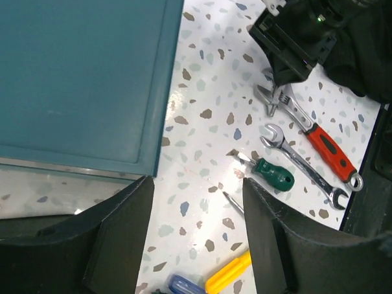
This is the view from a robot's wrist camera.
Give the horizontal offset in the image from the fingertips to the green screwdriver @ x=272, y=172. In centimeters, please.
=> It's 9.6 cm to the right.
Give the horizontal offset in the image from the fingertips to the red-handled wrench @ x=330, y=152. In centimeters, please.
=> It's 20.4 cm to the right.
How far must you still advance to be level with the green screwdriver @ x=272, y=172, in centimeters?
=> 12.5 cm forward.
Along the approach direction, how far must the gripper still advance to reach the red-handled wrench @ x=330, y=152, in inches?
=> Approximately 7.0 in.
